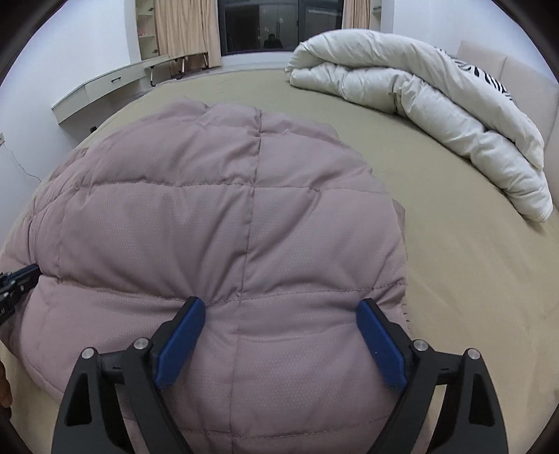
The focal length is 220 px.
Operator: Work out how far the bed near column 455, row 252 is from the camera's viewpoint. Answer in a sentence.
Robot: Seen from the camera, the bed near column 455, row 252 lies at a depth of 167 mm.
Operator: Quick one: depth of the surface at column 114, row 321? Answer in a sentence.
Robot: Measured from the camera, the surface at column 114, row 321 is 85 mm away.
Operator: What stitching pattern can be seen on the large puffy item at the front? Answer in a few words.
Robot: quilted squares
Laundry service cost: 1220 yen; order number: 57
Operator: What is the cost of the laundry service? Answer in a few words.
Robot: 1220 yen
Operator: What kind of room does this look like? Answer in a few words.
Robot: a bedroom
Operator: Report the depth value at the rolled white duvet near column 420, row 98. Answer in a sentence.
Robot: Relative to the camera, the rolled white duvet near column 420, row 98 sits at a depth of 334 mm.
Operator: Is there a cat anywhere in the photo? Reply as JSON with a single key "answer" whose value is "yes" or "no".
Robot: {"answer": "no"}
